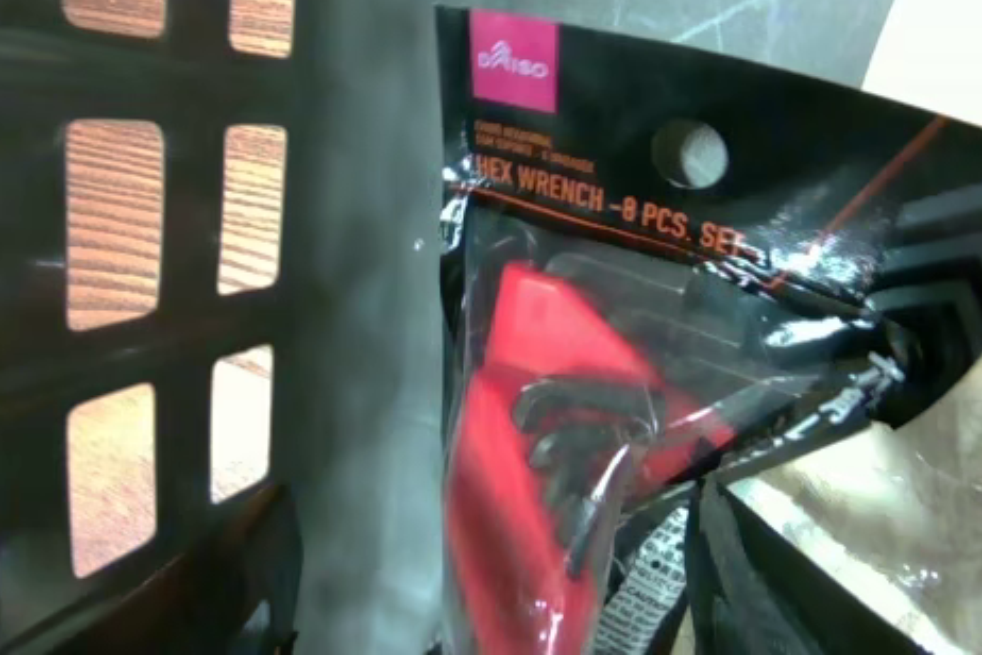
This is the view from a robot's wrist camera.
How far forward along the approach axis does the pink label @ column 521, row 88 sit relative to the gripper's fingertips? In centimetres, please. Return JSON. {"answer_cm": 3.0}
